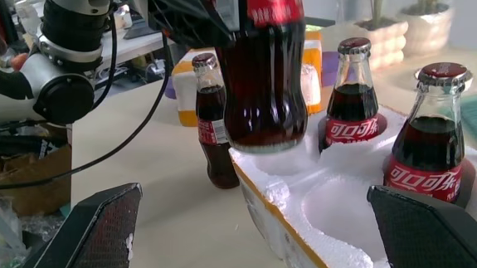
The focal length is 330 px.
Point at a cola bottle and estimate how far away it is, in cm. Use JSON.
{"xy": [352, 106], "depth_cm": 31.2}
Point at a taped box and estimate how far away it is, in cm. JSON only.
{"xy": [309, 209], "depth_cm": 27.2}
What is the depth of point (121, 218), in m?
0.082
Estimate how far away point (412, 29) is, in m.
0.602
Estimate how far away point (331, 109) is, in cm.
32.6
